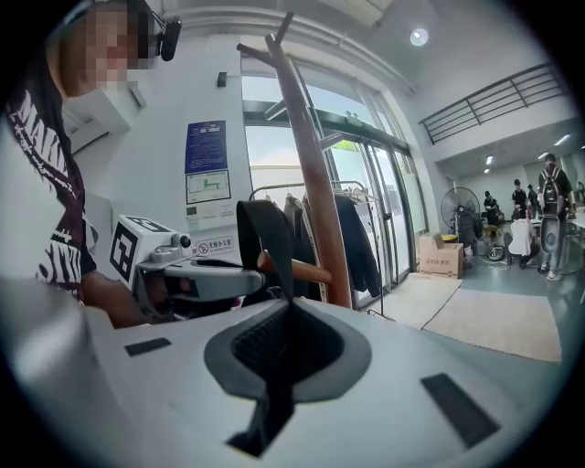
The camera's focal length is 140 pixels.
larger camera distance pixel [411, 186] or the peg at [303, 270] = pixel [411, 186]
